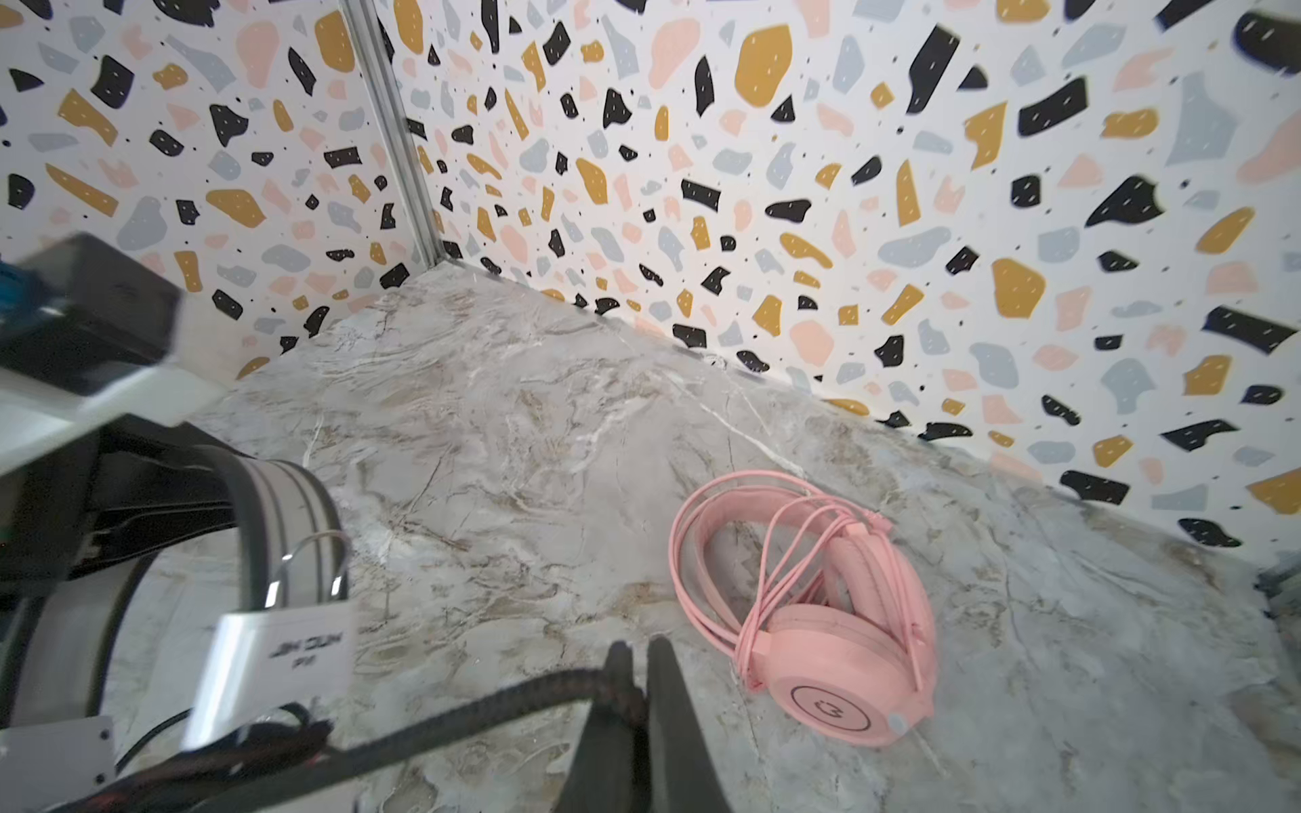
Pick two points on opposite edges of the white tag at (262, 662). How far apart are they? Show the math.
Physical span ≈ 3.2 cm
Edges: (243, 612), (278, 705)
Apparent span = √((278 - 243)² + (705 - 612)²) = 99 px
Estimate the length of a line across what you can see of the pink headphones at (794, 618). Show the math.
Physical span ≈ 14.8 cm
Edges: (737, 668), (887, 539)
Apparent span = √((887 - 737)² + (668 - 539)²) = 198 px
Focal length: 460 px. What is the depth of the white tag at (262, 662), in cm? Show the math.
Distance = focal length · physical span / apparent span = 460 · 3.2 / 99 = 14.9 cm
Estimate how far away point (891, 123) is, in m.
0.428
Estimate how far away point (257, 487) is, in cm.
17.1
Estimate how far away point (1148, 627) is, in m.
0.406
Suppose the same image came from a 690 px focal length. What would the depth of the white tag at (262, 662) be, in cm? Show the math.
Distance = focal length · physical span / apparent span = 690 · 3.2 / 99 = 22.3 cm
